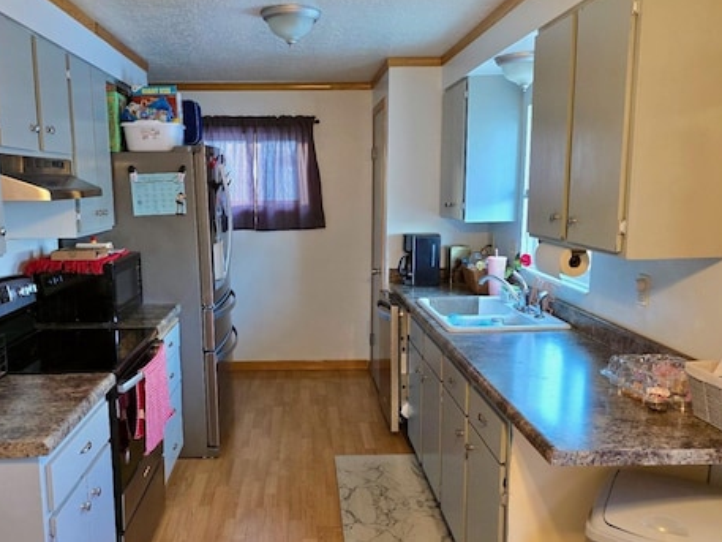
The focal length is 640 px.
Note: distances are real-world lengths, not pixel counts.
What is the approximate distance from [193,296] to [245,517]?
1.22 meters

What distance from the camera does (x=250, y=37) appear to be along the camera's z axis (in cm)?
360

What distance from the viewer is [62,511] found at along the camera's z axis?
68.2 inches

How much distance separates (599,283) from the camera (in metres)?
2.74

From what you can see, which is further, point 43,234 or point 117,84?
point 117,84

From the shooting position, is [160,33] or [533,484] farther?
[160,33]

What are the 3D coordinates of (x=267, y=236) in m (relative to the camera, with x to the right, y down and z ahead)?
(-0.77, -0.28, 5.25)

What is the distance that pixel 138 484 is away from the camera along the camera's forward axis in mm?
2468

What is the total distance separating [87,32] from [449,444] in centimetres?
259

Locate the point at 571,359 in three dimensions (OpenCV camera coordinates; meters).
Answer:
(0.77, 0.33, 2.44)

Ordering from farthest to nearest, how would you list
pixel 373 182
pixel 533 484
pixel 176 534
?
1. pixel 373 182
2. pixel 176 534
3. pixel 533 484

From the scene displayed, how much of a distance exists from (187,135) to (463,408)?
2482mm

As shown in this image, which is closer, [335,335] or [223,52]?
[223,52]

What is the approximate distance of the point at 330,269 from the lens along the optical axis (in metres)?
5.33

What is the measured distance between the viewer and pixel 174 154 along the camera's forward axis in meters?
3.43

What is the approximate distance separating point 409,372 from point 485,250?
42.0 inches

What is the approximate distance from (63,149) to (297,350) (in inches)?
120

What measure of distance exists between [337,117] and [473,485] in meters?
3.53

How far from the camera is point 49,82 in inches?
101

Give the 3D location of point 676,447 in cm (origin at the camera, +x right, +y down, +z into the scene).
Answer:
(78, 44, 165)

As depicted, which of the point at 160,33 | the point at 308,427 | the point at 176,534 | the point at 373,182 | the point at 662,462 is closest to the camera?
the point at 662,462

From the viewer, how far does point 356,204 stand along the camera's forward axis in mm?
5293

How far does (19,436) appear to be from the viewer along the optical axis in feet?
5.33
